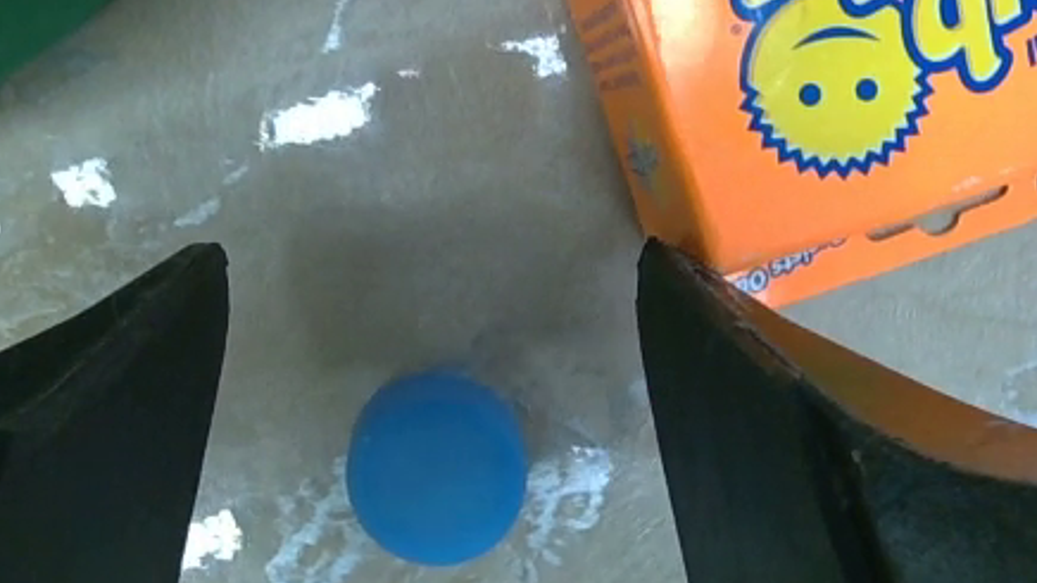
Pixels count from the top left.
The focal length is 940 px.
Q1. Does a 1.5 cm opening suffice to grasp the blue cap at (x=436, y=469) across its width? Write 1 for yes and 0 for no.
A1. 0

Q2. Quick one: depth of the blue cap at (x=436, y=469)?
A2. ~16.0 cm

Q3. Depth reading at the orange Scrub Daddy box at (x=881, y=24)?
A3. ~12.7 cm

